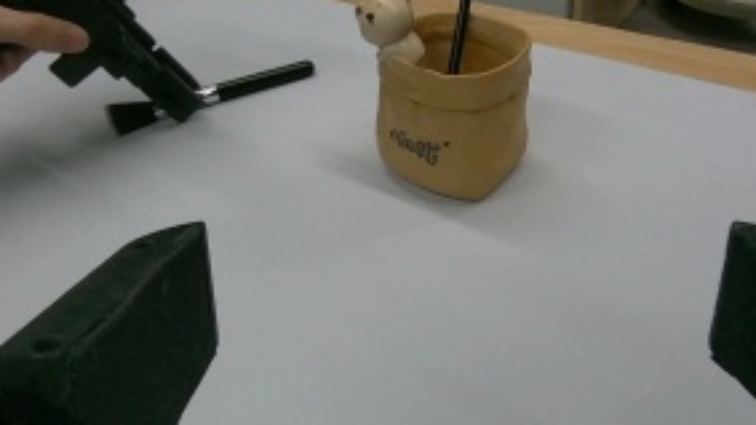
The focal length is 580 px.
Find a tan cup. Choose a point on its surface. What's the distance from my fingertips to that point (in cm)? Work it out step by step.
Where the fingertips would meet: pixel (455, 245), depth ≈ 11.2 cm
Tan cup: pixel (452, 132), depth ≈ 28.5 cm
Ahead = object depth − fingertip depth = 28.5 − 11.2 = 17.3 cm
Right of the fingertips ≈ 1.2 cm
Down from the fingertips ≈ -4.5 cm
Distance = √(ahead² + right² + down²) = √(17.3² + 1.2² + (-4.5)²) = 17.9 cm
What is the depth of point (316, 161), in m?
0.356
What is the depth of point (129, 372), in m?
0.069
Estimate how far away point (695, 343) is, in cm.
23.7
